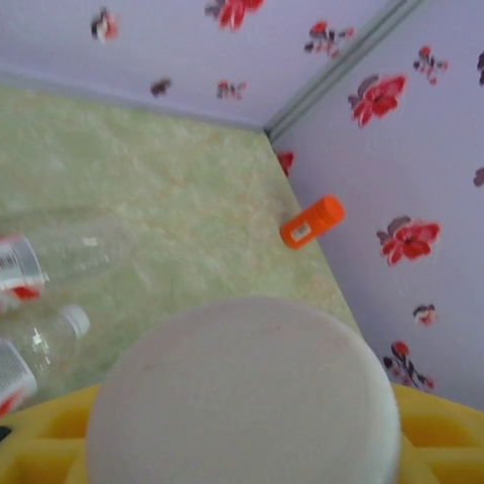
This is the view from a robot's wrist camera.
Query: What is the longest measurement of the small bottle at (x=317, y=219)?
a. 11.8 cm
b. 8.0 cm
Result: a
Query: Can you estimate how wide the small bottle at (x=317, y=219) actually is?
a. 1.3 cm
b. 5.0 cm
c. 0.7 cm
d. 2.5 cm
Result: b
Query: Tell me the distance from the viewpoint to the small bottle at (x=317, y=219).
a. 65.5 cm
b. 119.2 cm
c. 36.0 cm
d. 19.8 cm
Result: a
